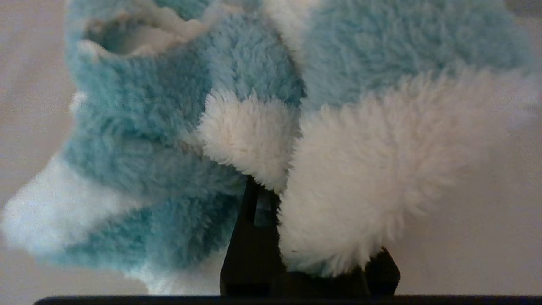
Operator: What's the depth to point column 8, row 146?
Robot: About 162 millimetres.
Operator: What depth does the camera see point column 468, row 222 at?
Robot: About 142 millimetres.
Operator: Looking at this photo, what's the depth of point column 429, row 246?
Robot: About 140 millimetres.
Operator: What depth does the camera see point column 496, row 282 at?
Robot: About 134 millimetres.
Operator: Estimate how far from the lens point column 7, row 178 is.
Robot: About 155 millimetres.
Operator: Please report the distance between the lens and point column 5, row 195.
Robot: About 152 millimetres.
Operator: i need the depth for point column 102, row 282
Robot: About 136 millimetres.
